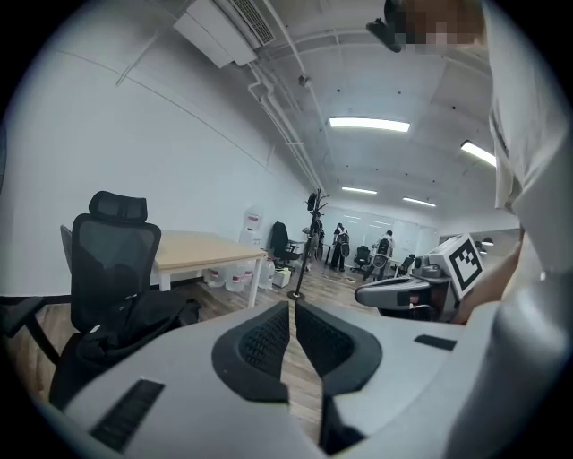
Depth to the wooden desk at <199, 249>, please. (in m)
0.925m
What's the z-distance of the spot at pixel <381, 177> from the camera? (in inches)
171.9in
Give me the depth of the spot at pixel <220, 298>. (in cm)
149.5cm
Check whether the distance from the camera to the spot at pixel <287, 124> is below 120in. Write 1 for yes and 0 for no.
1
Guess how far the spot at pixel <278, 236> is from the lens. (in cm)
313.8cm
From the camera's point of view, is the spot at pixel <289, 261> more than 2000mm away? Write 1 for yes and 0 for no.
1
